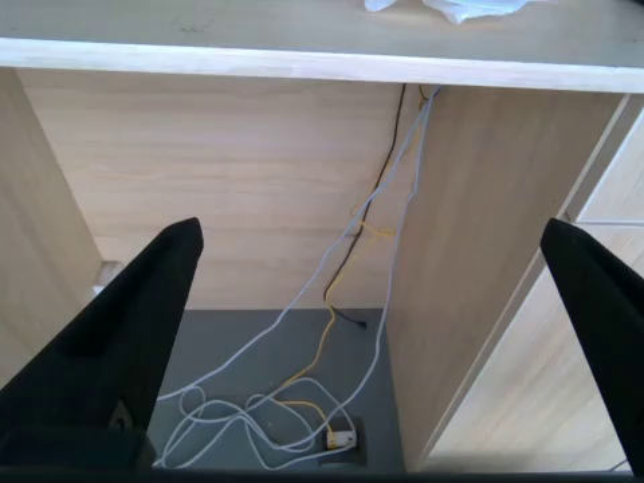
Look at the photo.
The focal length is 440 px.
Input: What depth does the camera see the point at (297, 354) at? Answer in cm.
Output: I'd say 115.7 centimeters.
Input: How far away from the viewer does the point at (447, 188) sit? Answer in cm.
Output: Roughly 72.9 centimeters.
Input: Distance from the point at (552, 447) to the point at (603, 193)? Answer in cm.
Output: Best guess: 62.8 centimeters.
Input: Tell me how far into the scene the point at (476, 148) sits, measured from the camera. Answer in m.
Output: It's 0.612 meters away.
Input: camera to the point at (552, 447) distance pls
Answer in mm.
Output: It's roughly 792 millimeters from the lens.
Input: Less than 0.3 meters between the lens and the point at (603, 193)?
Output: no
